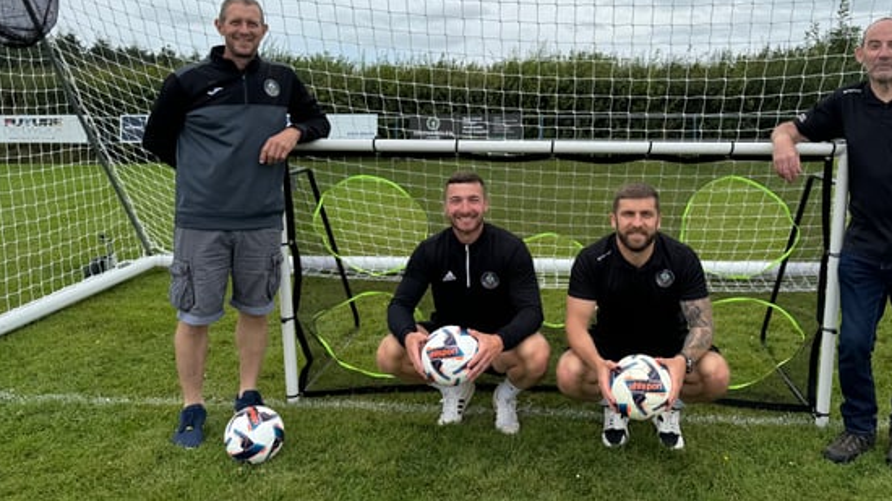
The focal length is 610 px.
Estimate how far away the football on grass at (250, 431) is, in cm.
269.7
